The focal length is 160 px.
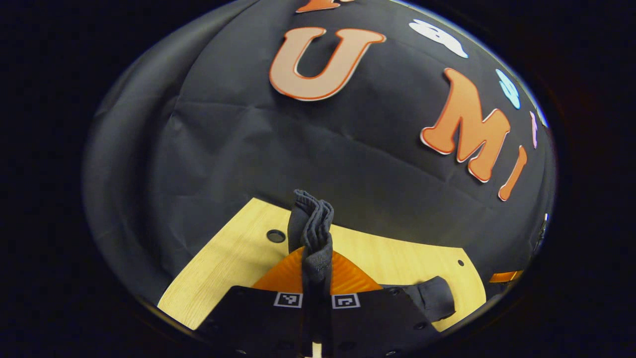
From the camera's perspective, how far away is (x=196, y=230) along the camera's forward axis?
1.615 feet

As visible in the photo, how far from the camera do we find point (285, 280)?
0.082m

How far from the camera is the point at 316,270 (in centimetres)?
9.1

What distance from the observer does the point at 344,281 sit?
8.0cm

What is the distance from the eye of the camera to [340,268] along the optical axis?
0.321 feet

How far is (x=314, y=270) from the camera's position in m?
0.091

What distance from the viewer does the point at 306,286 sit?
7.6 cm

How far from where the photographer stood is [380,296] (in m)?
0.058
